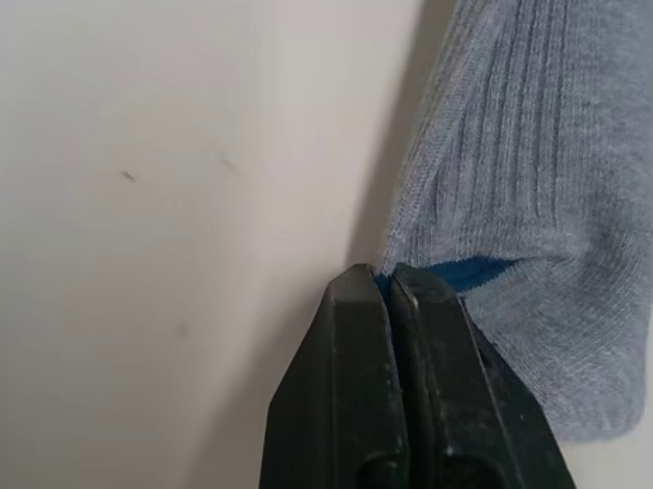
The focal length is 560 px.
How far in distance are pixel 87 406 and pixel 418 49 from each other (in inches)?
3.48

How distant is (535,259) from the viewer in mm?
101

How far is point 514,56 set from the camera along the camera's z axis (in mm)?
115

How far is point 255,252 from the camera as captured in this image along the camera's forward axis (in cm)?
9.5

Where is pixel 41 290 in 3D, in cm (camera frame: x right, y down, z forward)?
(-4.3, 0.7, 8.4)

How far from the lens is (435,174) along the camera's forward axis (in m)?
0.105

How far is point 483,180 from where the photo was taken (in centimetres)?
10.5

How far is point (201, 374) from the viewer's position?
8.7 cm

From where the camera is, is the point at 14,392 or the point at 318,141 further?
the point at 318,141

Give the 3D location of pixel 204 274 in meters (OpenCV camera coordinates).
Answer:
(-0.020, 0.005, 0.092)

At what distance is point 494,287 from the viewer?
0.322ft

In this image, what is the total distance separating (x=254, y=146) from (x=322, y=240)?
21 millimetres

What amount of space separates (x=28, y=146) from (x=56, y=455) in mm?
48

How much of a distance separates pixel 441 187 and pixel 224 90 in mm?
44

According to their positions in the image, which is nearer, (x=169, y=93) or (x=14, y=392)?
(x=14, y=392)

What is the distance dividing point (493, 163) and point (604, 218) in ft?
0.077

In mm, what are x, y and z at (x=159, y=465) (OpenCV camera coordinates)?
(-24, 32, 81)

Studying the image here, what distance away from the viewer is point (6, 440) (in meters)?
0.077

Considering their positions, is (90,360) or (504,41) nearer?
(90,360)

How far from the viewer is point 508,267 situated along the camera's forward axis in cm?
10.0

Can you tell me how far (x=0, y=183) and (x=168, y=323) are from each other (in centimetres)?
3.5
